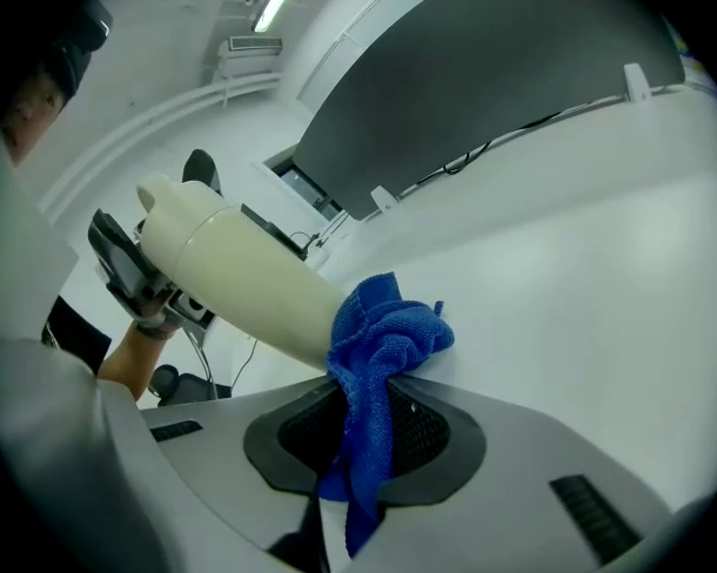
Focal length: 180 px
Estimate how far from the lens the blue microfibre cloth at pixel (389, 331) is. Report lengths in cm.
9.8
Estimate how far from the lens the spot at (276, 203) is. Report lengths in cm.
172.2
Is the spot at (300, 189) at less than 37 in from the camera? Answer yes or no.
no
